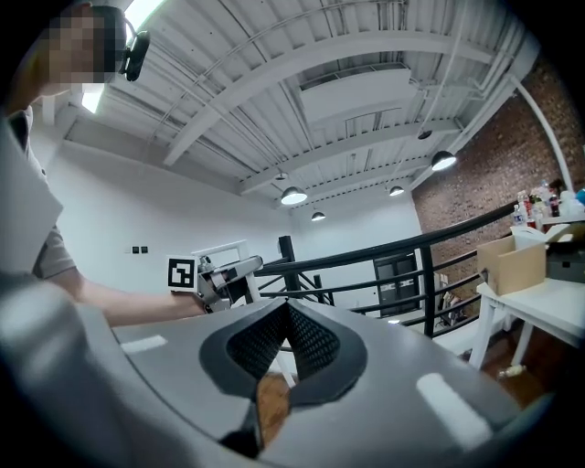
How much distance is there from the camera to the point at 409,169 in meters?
3.427

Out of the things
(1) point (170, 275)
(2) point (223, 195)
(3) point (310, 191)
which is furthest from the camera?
(3) point (310, 191)

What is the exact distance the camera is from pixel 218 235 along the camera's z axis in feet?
8.272

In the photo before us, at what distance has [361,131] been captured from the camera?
2189 mm

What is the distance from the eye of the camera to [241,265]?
0.264m

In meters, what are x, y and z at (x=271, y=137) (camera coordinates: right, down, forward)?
(-0.306, -1.634, 2.148)

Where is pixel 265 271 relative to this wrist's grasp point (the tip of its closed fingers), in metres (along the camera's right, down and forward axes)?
(-0.187, 0.277, 0.981)

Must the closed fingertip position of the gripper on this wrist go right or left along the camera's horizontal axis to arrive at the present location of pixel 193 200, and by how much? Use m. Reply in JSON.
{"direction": "left", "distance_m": 1.682}

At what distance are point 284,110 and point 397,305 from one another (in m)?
2.561

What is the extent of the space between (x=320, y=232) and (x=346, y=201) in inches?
69.16

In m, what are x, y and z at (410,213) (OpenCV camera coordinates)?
(4.987, -0.700, 4.568)

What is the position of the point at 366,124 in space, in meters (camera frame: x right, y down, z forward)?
(1.443, -1.992, 2.021)

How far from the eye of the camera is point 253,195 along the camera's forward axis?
3838 mm

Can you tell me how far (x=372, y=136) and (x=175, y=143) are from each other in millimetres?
3427

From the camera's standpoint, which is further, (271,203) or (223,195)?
(271,203)

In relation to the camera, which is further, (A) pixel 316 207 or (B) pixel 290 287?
(A) pixel 316 207

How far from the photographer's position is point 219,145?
80.14 inches

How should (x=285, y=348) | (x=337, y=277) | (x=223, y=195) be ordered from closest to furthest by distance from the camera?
(x=285, y=348) < (x=223, y=195) < (x=337, y=277)

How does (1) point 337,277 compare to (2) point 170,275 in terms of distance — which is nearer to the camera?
(2) point 170,275

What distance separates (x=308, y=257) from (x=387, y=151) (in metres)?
4.803

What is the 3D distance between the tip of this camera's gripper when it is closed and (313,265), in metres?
0.876

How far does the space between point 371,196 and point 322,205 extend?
2149 mm

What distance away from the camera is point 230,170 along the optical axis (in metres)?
2.786

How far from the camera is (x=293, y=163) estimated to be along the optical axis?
9.178 feet

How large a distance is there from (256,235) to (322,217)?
7.976 ft

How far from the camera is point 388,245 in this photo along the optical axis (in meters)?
0.762

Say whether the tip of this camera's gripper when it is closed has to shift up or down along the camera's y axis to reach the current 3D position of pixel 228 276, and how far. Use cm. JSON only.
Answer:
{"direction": "down", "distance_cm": 3.6}
